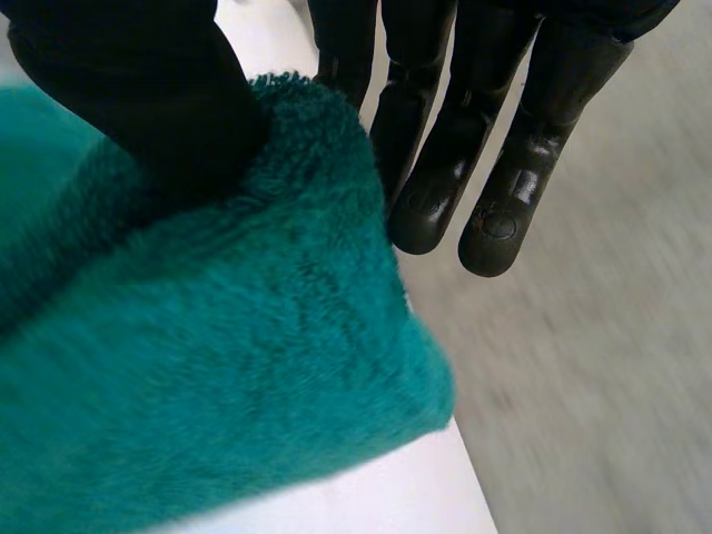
Q1. Could you estimate how far the point at [670, 269] is from the camera (centimeters)? Answer in a sentence.
A1. From the lens, the point at [670, 269] is about 51.9 centimeters away.

Q2. What is the depth value of the point at [648, 466] (centimeters)? Answer in a sentence.
A2. The distance from the camera to the point at [648, 466] is 50.9 centimeters.

Q3. camera to the point at [586, 345] distance pls
Use centimeters. Answer in a sentence.
A3. Looking through the camera, the point at [586, 345] is about 55.1 centimeters away.

Q4. For the log: distance between the point at [670, 269] and the point at [586, 345] (centimeters)? Answer in a sentence.
A4. The point at [670, 269] and the point at [586, 345] are 13.1 centimeters apart.

Q5. Quick one: depth of the point at [672, 223] (centimeters)? Answer in a sentence.
A5. From the viewpoint of this photo, the point at [672, 223] is 52.2 centimeters away.

Q6. Depth to the point at [482, 174], please. Use centimeters. Answer in a sentence.
A6. From where the picture was taken, the point at [482, 174] is about 63.4 centimeters away.

Q7. Camera-to-point at [680, 246] range (centimeters)? Answer in a sentence.
A7. The estimated depth of the point at [680, 246] from the camera is 51.6 centimeters.

Q8. How far from the point at [672, 223] is the point at [680, 246] (centimeters)? Answer in a sentence.
A8. The Euclidean distance from the point at [680, 246] to the point at [672, 223] measures 2.9 centimeters.

